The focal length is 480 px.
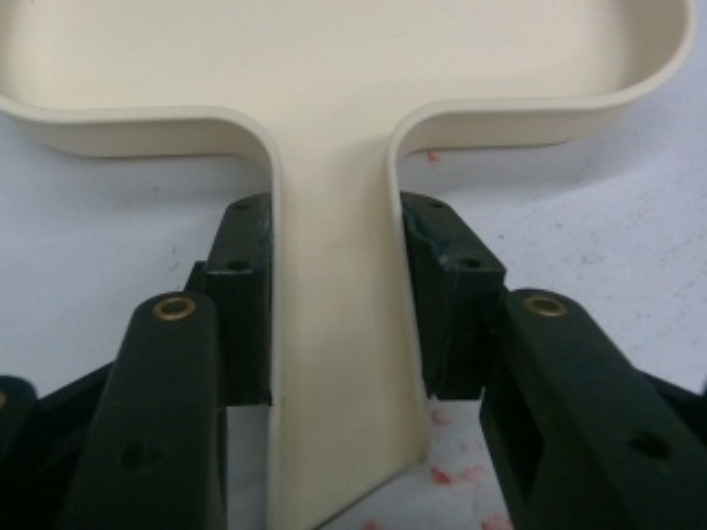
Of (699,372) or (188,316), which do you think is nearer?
(188,316)

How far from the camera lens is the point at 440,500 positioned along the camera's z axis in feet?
0.319

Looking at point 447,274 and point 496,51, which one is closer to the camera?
point 447,274

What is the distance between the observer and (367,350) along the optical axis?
96 mm

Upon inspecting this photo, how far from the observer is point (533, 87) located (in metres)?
0.119

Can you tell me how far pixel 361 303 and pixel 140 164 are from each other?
0.068 m

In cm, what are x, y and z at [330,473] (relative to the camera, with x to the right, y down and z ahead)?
(-0.5, 3.9, 9.0)

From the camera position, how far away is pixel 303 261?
0.328 ft

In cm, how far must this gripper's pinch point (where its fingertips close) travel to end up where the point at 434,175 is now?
3.1

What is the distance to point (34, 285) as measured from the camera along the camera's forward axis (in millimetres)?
106

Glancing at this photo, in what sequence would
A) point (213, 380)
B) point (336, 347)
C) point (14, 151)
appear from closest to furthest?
point (213, 380), point (336, 347), point (14, 151)

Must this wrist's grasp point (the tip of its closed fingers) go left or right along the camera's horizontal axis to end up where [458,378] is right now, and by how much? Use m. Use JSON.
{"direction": "right", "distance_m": 0.022}

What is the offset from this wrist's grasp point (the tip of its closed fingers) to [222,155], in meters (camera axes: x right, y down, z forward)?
(-0.026, -0.022, 0.005)

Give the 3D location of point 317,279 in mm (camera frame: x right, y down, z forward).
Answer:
(-8, 3, 99)

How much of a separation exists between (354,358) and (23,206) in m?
0.091

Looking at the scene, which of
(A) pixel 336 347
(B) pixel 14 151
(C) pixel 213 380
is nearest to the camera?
(C) pixel 213 380

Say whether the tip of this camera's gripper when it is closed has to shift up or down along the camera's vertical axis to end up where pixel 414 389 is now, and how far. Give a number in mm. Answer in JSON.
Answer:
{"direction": "down", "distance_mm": 28}

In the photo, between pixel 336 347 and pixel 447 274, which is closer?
pixel 447 274

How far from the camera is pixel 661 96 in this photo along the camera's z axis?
5.24 inches

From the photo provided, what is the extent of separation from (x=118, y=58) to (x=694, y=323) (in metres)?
0.149

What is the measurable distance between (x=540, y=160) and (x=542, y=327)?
7.1cm

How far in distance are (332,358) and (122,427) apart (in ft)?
0.172

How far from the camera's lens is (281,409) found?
91 millimetres

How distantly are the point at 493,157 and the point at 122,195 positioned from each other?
9.3 centimetres

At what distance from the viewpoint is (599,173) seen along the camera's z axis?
124 mm

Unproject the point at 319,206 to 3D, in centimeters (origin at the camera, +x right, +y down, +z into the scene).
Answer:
(-0.8, -1.3, 10.4)

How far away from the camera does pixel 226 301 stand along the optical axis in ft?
0.227
